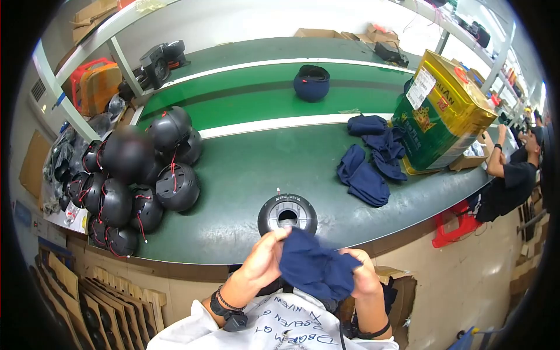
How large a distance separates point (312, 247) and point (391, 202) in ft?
1.12

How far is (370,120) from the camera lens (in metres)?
0.52

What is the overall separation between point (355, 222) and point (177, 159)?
0.51m

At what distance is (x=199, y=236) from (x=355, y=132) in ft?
1.83

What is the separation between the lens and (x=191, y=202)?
16.83 inches

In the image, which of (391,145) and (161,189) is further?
(391,145)

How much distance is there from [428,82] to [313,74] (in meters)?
0.42

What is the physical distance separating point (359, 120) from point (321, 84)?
0.620ft

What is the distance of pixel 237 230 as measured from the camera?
1.413 ft

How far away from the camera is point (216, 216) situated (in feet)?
1.46

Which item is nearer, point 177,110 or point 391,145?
point 177,110

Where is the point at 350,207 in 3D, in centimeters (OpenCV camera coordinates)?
(18.4, 10.7, 45.4)

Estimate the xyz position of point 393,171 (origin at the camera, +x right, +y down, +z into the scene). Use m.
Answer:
(0.338, 0.010, 0.470)

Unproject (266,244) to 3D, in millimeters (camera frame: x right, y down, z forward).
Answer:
(-25, 123, 273)

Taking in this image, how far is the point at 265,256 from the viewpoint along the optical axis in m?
0.27

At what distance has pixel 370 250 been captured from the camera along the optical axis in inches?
39.47

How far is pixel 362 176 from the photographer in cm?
44.8

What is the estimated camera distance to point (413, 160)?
18.51 inches

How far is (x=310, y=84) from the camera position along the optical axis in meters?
0.57

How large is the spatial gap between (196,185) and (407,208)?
2.020 ft
